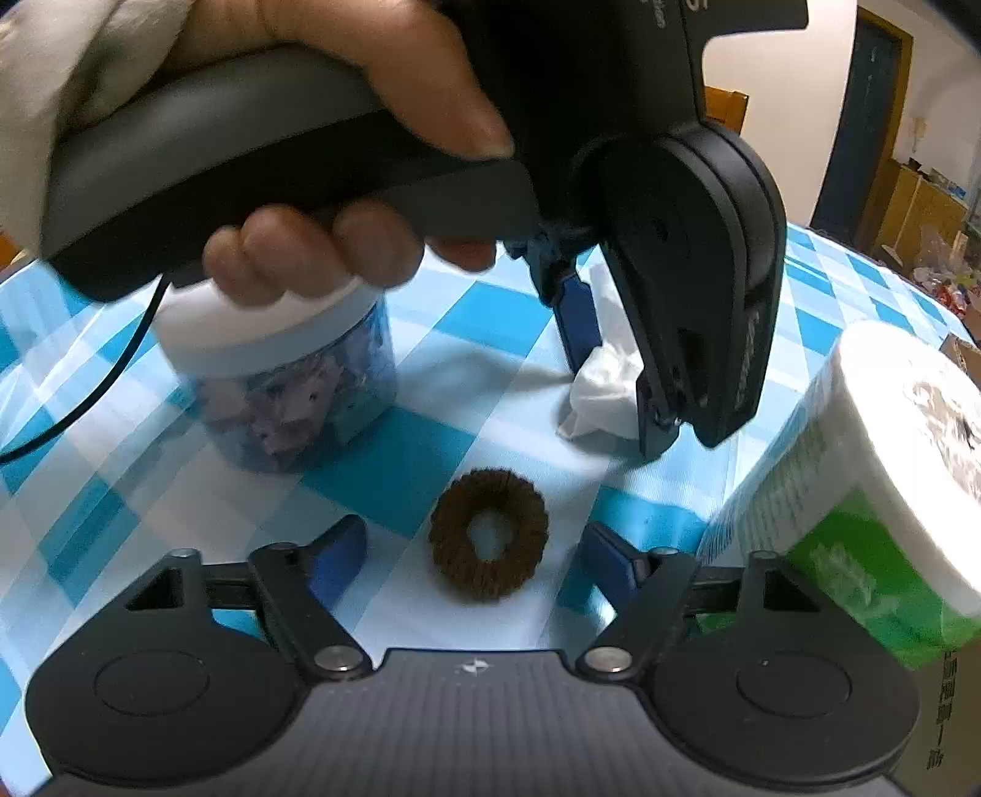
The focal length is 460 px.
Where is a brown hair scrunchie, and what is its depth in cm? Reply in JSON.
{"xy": [492, 488], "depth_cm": 15.5}
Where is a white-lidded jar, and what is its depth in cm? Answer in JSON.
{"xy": [291, 377], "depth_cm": 15.1}
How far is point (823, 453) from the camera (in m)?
0.09
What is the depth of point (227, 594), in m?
0.08
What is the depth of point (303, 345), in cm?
14.4
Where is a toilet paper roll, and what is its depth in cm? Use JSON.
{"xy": [866, 488], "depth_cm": 7.0}
